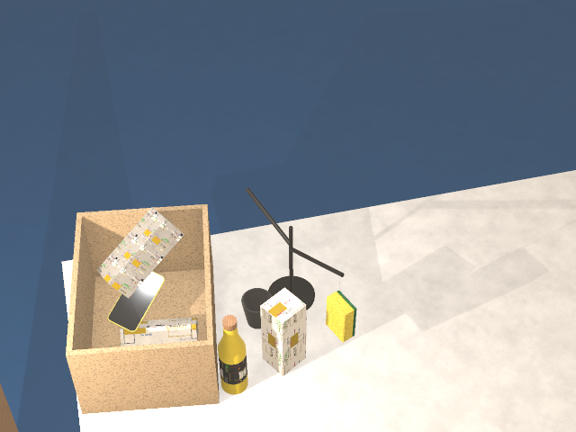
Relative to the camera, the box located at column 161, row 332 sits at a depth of 2.28 m.
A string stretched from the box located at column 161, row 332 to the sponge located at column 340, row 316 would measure 0.41 m.
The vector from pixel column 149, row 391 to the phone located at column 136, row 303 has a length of 0.21 m.
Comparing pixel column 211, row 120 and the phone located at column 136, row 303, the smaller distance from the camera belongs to the phone located at column 136, row 303.
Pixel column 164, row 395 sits 2.21 m from the camera.
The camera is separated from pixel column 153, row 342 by 2.28 m.
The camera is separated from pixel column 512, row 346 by 2.35 m.
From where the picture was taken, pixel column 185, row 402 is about 2.23 m away.
